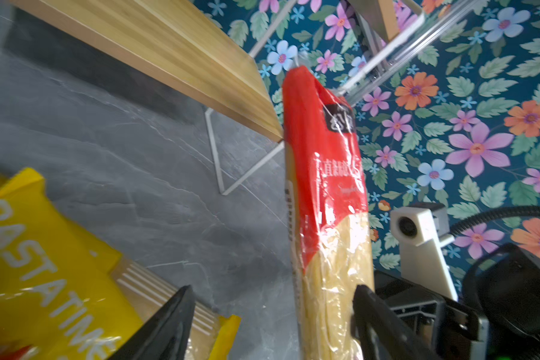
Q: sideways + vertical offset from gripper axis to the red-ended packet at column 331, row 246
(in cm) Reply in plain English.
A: To line the gripper up with the red-ended packet at column 331, row 246 in its own frame, it should move 4 centimeters to the right and 2 centimeters down.
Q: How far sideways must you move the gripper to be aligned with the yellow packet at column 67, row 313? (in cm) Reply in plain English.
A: To be in line with the yellow packet at column 67, row 313, the fingertips should slide 15 centimeters to the left.
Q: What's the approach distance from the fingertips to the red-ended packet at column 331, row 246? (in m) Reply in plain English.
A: The along-axis distance from the fingertips to the red-ended packet at column 331, row 246 works out to 0.05 meters.
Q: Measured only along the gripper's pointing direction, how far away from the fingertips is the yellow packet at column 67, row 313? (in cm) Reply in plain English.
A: The yellow packet at column 67, row 313 lies ahead of the gripper tips, along the gripper axis, by 3 centimeters.
